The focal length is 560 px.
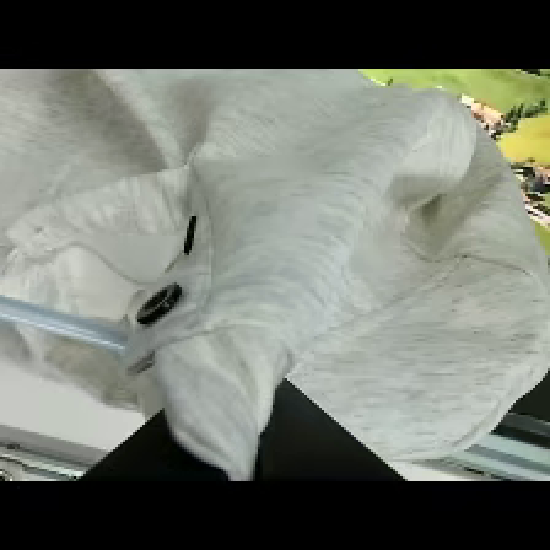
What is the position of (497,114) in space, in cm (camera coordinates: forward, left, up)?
(44.2, -20.2, 14.9)

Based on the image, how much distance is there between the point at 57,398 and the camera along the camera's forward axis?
50.9 centimetres

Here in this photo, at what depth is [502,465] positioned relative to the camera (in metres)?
0.538

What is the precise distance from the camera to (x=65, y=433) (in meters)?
0.519

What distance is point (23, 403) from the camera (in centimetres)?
50.9

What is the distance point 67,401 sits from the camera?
51.0 cm

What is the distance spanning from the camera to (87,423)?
0.517m

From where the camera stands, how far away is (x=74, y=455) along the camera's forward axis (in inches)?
20.70

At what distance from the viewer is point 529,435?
529mm

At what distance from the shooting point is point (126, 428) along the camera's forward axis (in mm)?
522
